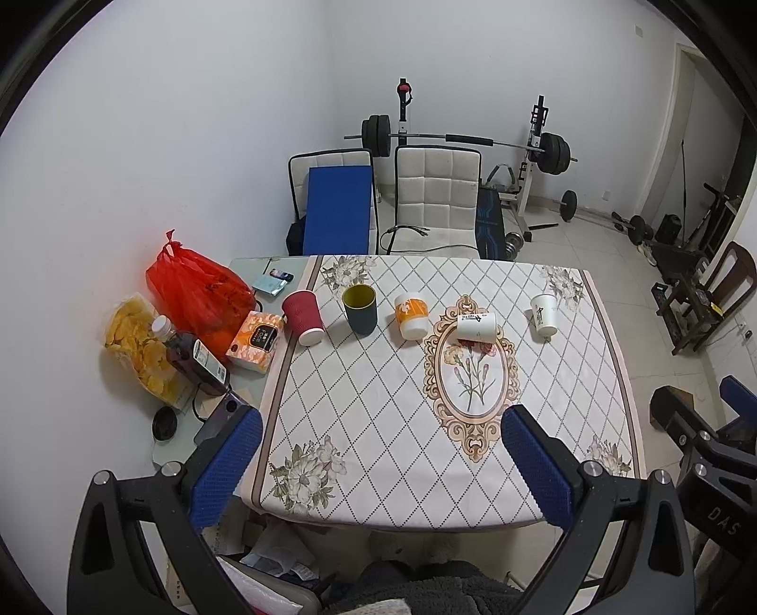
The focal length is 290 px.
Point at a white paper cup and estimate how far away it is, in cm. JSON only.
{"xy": [543, 315], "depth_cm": 63.0}
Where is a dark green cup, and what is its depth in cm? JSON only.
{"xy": [360, 310], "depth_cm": 61.0}
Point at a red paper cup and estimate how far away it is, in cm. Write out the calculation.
Location: (303, 317)
Endpoints: (295, 291), (311, 346)
Span in the image = √((311 − 295)² + (346 − 291)²) = 57 px
Physical span ≈ 13.5 cm
Depth = focal length × physical span ÷ span in the image = 290 × 13.5 ÷ 57 = 68.7 cm
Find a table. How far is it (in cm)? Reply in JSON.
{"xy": [379, 402], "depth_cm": 58.6}
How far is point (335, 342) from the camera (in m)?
0.68
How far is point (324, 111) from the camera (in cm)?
154.9
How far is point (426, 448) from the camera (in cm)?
52.0
